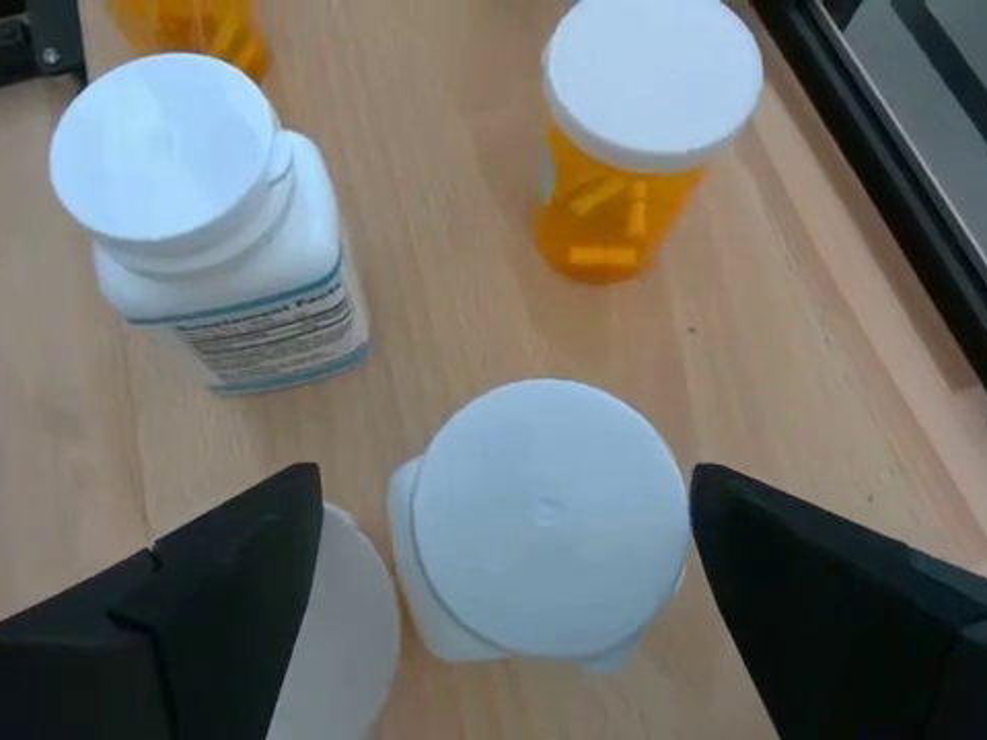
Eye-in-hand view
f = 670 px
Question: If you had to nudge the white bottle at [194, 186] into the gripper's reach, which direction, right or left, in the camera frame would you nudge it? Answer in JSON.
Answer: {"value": "right"}

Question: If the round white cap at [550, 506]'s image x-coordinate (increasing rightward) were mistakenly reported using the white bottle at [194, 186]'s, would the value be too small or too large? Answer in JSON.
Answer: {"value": "too small"}

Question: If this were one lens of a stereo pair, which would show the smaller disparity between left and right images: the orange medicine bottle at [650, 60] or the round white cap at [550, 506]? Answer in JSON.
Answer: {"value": "the orange medicine bottle"}

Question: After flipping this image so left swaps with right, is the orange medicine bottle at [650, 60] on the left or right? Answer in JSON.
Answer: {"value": "left"}

